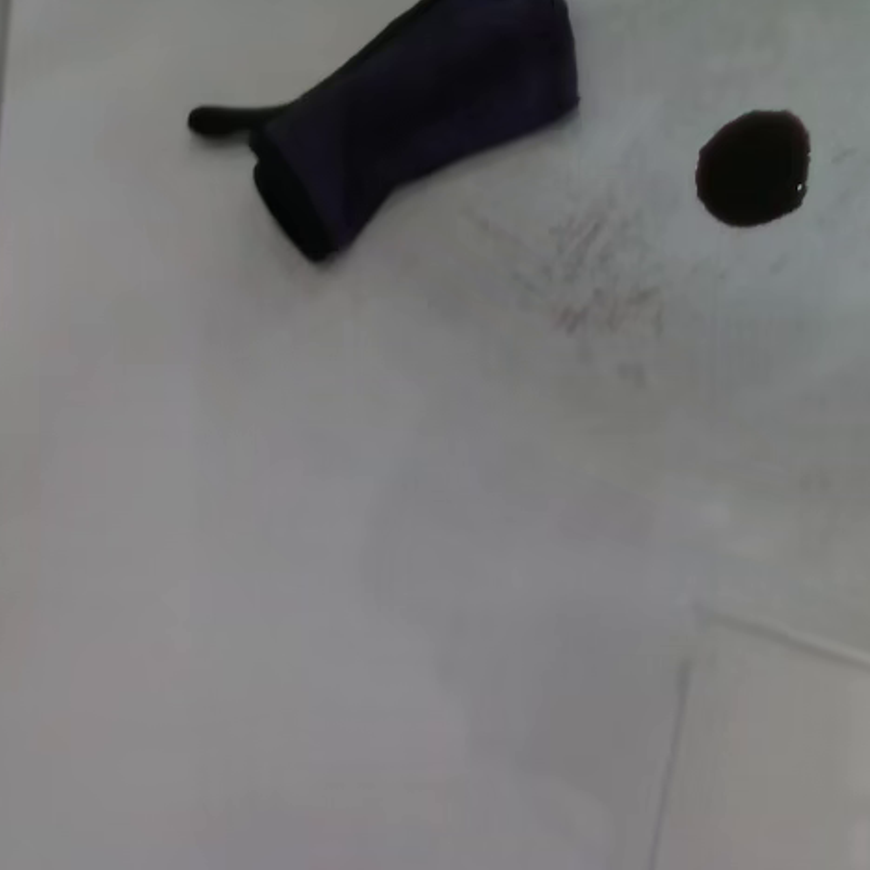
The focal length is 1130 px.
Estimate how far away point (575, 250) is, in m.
0.36
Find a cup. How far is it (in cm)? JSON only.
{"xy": [830, 761], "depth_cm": 26.9}
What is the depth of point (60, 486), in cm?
40.7
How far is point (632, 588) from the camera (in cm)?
30.5
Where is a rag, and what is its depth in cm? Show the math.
Location: (422, 99)
Edges: (256, 186), (570, 20)
Apparent span = sqrt((570 - 256)^2 + (186 - 20)^2) = 355 px
Real span: about 12.2 cm
Depth = focal length * real span / apparent span = 1130 * 12.2 / 355 = 38.8 cm
